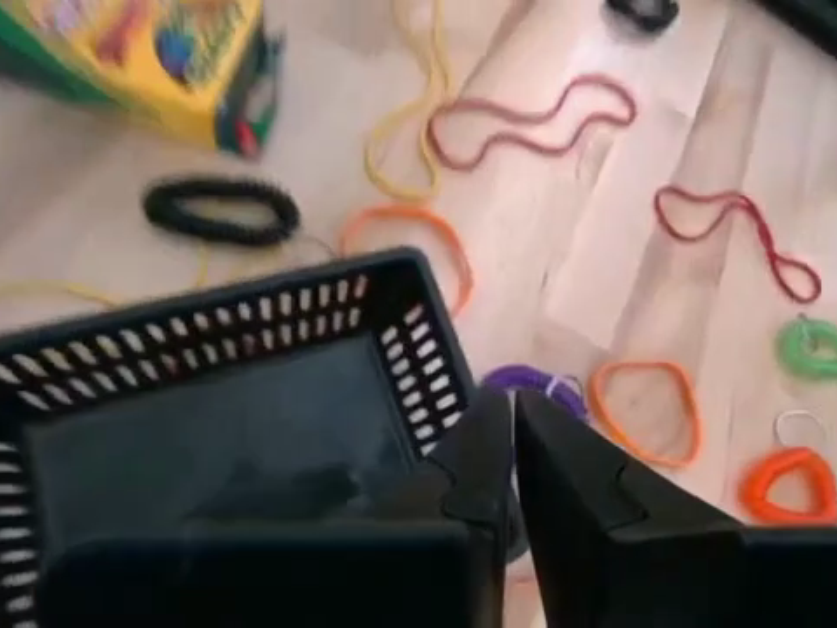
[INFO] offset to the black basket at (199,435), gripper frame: 10.9 cm to the left, 5.7 cm down, 8.6 cm forward
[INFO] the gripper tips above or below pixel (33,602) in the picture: above
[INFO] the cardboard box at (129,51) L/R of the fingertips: left
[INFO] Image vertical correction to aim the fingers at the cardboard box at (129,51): up
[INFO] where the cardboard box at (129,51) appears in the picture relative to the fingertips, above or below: above
